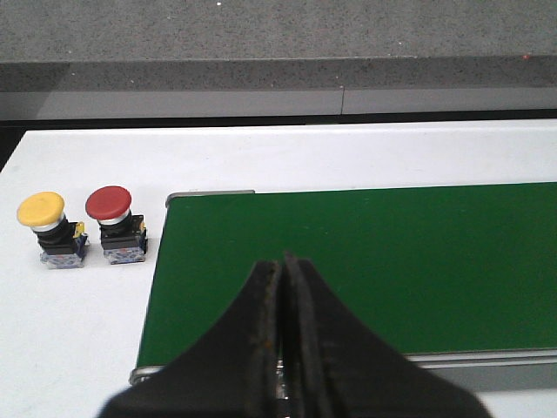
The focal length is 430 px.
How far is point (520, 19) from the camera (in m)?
0.55
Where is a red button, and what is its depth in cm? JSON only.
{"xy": [109, 202], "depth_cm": 37.2}
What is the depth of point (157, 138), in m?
0.55
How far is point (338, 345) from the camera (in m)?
0.07
